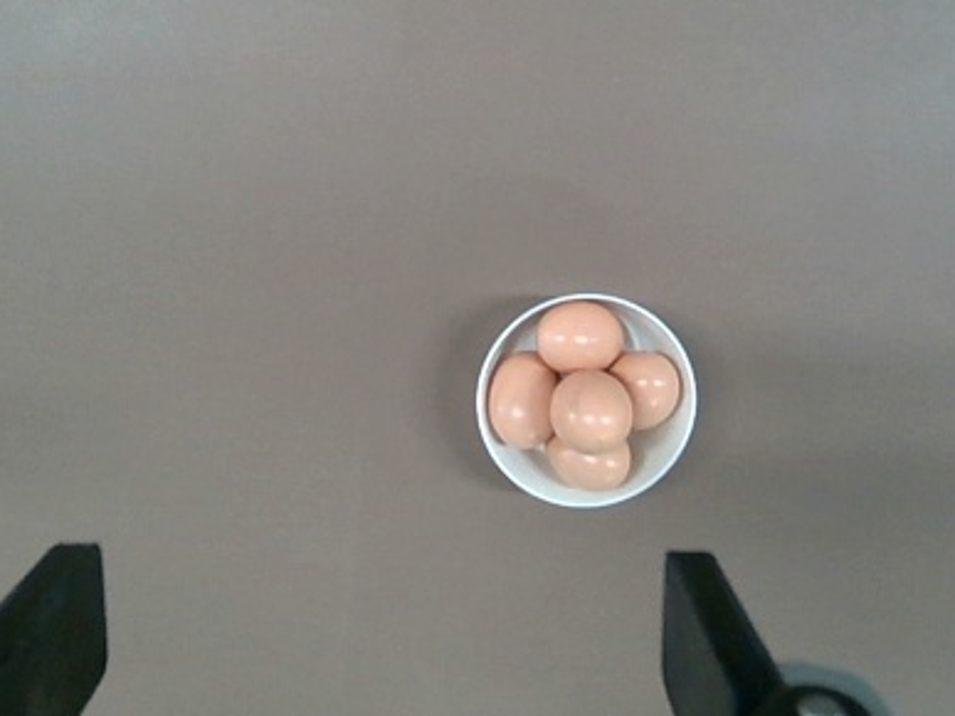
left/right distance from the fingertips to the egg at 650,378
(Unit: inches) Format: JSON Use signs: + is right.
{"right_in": 4.7}
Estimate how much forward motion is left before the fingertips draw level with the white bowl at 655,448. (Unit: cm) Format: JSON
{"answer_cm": 35.1}
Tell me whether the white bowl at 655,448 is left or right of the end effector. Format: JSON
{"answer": "right"}
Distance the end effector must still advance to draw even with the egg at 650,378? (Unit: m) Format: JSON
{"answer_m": 0.342}
